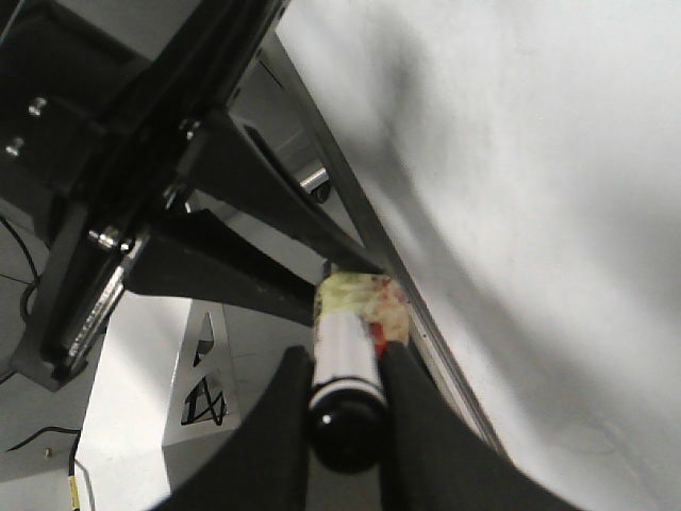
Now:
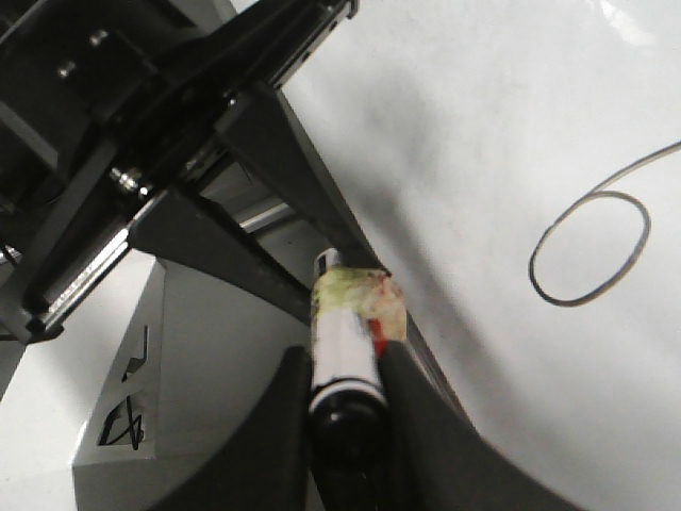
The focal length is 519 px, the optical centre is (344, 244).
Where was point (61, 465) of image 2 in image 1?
[152, 446]
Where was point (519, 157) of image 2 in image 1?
[534, 146]
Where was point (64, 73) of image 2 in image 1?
moved
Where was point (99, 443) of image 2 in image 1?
[185, 420]
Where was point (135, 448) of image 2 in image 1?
[218, 423]
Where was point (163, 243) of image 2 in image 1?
moved
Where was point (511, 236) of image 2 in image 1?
[532, 246]
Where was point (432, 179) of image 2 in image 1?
[442, 169]
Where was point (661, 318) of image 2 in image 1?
out of view
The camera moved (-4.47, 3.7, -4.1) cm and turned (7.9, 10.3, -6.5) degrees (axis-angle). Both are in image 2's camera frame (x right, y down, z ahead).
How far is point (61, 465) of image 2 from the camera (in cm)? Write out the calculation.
Same point in image 1: (152, 446)
Lens distortion: small
With the camera's turn undone = (152, 446) rotated by (-7.9, -10.3, 6.5) degrees = (-12, 525)
Disparity in x = -12 - 61 = -73 px
Pixels from centre = -12 - 344 = -356 px
Depth = (focal length × move right - pixels from centre × move ahead) / disparity = (519 × (-4.47) - (-356) × (-4.1)) / (-73) = (-2319.93 - 1459.6) / (-73) = -3779.53 / (-73) = 51.8 cm
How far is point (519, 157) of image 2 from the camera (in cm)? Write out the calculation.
Same point in image 1: (534, 146)
Lens distortion: small
With the camera's turn undone = (534, 146) rotated by (-7.9, -10.3, 6.5) degrees = (437, 237)
Disparity in x = 437 - 519 = -82 px
Pixels from centre = 437 - 344 = 93 px
Depth = (focal length × move right - pixels from centre × move ahead) / disparity = (519 × (-4.47) - 93 × (-4.1)) / (-82) = (-2319.93 - (-381.3)) / (-82) = -1938.63 / (-82) = 23.6 cm
